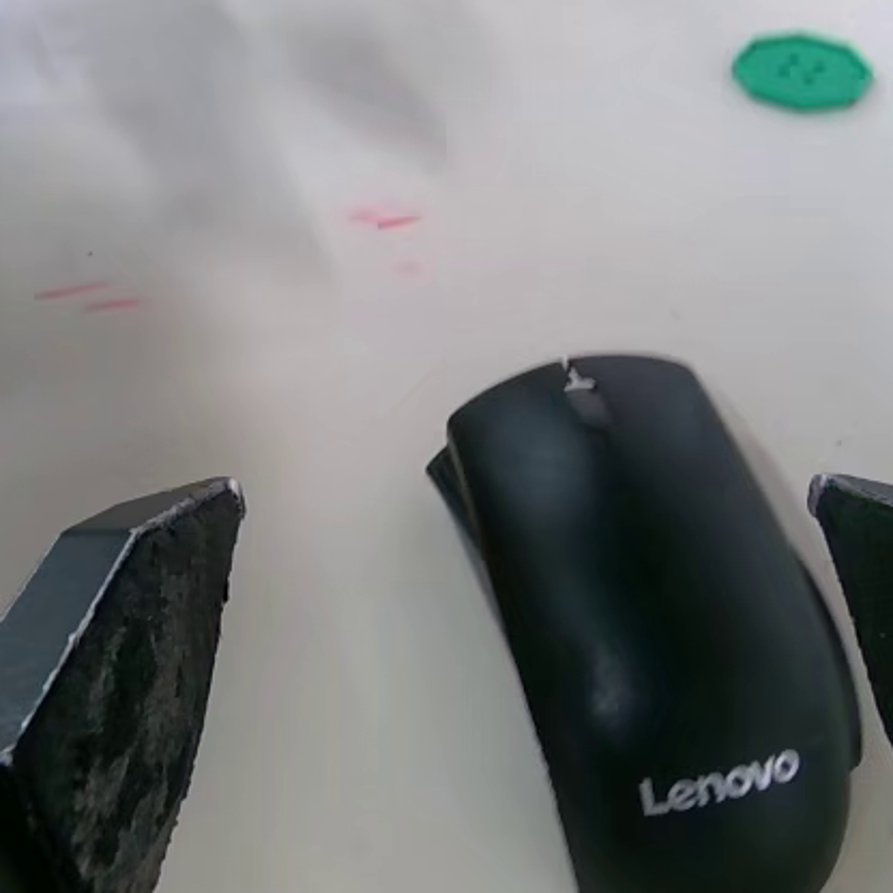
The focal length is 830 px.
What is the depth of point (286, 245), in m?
0.26
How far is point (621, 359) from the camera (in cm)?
18.7
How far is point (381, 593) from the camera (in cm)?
18.2
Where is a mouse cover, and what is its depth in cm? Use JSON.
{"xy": [653, 662], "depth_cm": 14.5}
